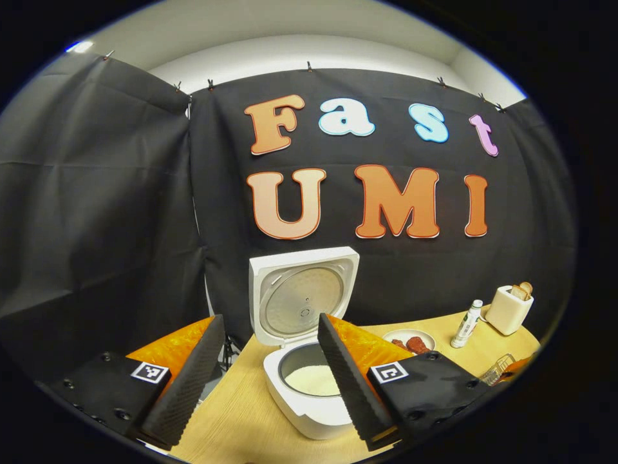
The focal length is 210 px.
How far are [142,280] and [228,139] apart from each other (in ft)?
2.552

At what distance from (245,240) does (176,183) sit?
426 mm

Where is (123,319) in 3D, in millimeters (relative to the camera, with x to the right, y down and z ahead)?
(-564, 323, 391)

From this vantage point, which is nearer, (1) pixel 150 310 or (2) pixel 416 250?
(1) pixel 150 310

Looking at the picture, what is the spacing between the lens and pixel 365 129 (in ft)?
2.385

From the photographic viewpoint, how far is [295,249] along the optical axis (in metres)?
0.807

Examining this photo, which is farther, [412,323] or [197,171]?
[197,171]

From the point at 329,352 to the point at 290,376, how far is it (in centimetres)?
39.4

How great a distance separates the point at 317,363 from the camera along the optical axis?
1.397 ft

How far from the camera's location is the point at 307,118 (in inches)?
29.52

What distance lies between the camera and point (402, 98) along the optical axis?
686 millimetres

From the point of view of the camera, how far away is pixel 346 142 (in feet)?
2.433

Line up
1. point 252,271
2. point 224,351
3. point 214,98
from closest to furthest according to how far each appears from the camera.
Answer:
point 252,271 → point 214,98 → point 224,351

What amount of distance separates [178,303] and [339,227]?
73.7 cm

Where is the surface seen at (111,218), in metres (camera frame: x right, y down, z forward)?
(-0.590, -0.049, 0.407)

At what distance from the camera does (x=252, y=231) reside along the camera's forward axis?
0.837 meters

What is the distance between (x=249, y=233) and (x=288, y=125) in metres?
0.561

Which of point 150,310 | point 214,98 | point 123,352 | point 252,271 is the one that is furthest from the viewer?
point 214,98

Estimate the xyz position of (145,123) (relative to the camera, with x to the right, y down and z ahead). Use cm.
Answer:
(-63.8, -52.2, 52.4)

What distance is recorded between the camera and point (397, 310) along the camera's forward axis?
77.1 cm

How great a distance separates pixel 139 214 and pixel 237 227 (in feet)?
1.397

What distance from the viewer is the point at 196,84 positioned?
0.772 meters
